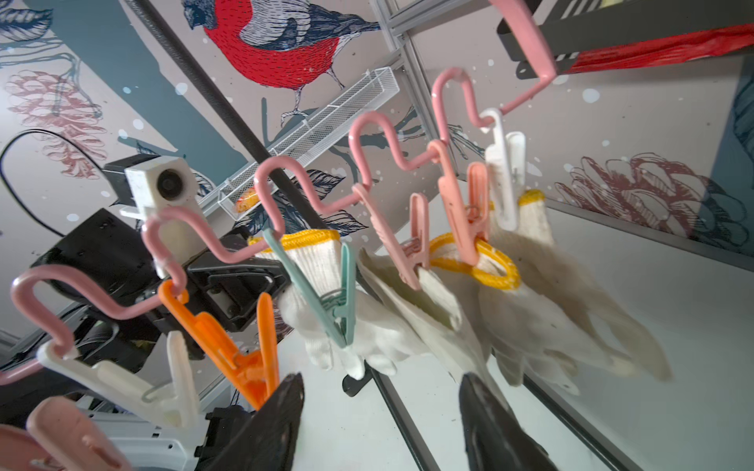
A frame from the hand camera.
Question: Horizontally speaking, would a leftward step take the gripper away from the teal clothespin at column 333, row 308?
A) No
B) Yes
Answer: A

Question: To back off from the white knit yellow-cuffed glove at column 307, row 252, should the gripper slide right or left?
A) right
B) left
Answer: A

